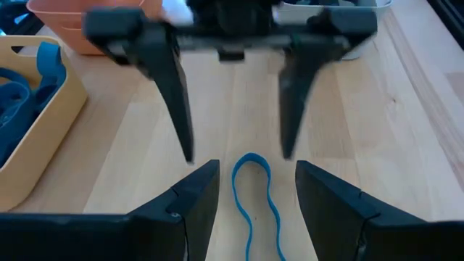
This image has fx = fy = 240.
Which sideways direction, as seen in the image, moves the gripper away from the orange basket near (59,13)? right
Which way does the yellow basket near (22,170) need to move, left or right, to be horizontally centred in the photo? right
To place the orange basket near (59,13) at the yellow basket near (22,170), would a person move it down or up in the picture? down
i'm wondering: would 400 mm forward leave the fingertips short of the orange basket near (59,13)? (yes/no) no
